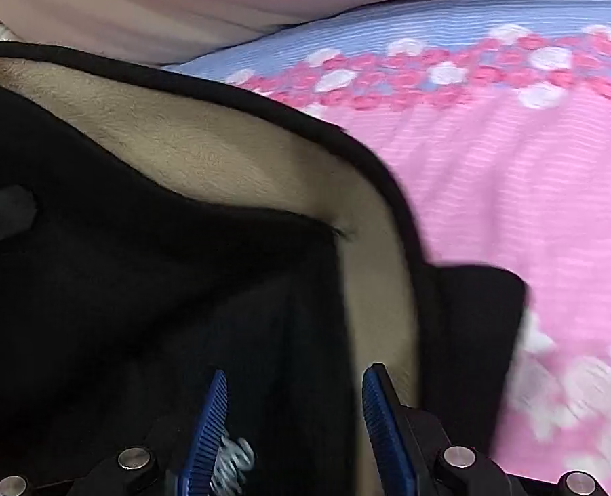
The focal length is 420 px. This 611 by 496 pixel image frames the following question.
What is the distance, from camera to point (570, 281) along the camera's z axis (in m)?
0.168

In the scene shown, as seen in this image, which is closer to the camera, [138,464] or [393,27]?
[138,464]

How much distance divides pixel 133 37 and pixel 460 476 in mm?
634

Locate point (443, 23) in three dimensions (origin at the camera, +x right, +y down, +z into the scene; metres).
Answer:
(0.137, -0.225, 0.359)

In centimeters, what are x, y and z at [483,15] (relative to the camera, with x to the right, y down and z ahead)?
(17.6, -23.2, 34.2)

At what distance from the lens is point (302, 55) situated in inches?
16.65

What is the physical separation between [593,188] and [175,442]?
23.4 centimetres

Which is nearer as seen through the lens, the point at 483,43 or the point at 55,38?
the point at 483,43

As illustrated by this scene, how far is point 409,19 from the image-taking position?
37.7cm

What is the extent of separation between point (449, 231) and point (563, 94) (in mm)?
154

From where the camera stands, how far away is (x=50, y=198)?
0.129m

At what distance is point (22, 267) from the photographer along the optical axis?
0.421 ft

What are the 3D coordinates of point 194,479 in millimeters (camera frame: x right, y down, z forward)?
(-22, 47, 74)

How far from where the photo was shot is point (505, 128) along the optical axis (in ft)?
0.806

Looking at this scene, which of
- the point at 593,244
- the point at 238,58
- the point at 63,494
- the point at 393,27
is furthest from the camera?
the point at 238,58

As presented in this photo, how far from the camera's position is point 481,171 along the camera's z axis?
0.758ft

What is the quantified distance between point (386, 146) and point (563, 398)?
194mm

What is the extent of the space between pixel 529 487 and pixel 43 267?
166 millimetres

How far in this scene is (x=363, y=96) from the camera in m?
0.327

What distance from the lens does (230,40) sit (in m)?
0.504

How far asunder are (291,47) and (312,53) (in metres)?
0.043

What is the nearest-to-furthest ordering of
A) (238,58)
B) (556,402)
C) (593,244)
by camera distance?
(556,402) < (593,244) < (238,58)

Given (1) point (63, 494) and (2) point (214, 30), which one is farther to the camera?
(2) point (214, 30)
